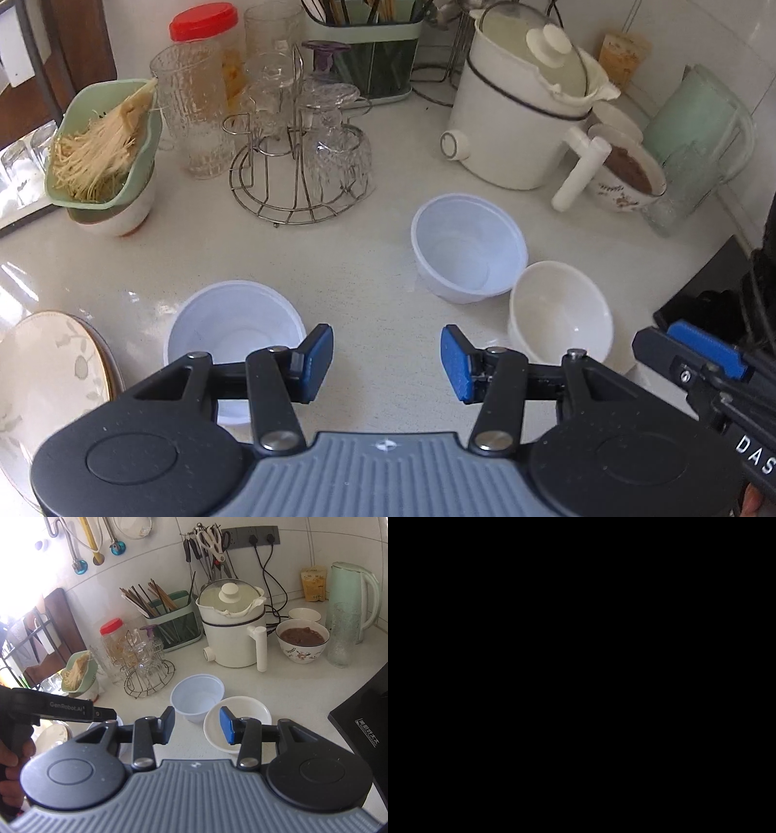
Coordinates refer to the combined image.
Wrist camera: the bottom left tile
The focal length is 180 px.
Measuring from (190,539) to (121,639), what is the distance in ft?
1.33

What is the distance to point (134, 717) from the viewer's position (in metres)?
0.42

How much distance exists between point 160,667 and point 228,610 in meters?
0.23

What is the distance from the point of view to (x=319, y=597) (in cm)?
68.2

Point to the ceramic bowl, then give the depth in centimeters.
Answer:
(214, 727), 31.9 centimeters

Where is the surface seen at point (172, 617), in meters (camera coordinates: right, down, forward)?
(-0.080, -0.159, 0.567)

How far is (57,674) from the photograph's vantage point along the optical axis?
1.898 feet

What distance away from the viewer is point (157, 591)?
48.0cm

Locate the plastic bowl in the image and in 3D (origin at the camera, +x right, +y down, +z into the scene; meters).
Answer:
(197, 698), at (0.001, 0.078, 0.428)

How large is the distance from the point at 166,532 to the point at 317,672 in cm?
65.1

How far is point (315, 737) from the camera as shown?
6.4 cm

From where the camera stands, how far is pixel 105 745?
6.1cm

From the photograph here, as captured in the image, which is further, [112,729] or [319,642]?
[319,642]

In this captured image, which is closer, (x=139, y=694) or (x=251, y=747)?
(x=251, y=747)

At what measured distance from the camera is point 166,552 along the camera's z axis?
0.54 meters

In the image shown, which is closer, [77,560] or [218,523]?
[77,560]

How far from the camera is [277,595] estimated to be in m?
0.72

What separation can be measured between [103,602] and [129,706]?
1.327 feet

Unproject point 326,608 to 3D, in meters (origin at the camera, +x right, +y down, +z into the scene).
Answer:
(0.590, -0.259, 0.629)
